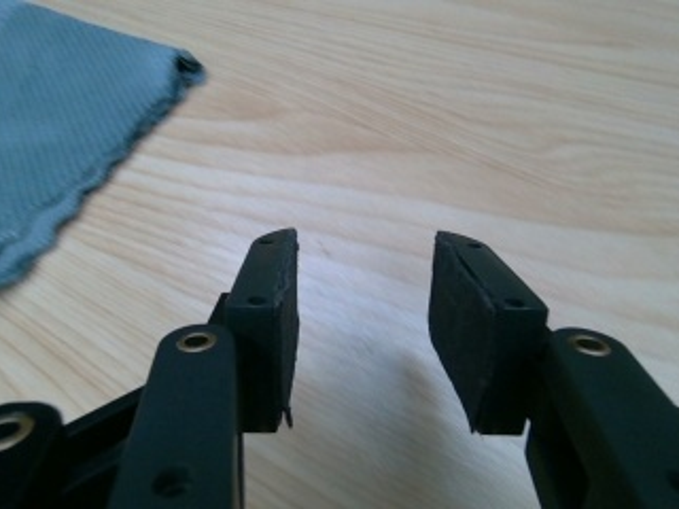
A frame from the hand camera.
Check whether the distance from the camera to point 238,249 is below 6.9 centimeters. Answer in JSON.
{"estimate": false}
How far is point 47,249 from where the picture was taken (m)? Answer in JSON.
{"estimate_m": 0.145}
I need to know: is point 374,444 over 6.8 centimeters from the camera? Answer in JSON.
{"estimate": true}
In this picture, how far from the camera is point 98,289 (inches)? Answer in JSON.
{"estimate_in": 5.3}
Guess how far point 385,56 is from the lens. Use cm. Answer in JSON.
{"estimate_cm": 19.6}
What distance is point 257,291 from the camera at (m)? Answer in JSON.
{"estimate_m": 0.076}
